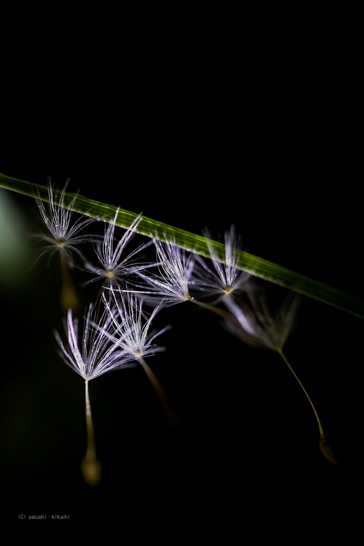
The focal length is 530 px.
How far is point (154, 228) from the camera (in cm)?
4.0
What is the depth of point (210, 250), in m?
0.040
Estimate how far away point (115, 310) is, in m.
0.041
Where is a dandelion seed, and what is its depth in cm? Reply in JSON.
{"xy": [91, 368], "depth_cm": 4.1}
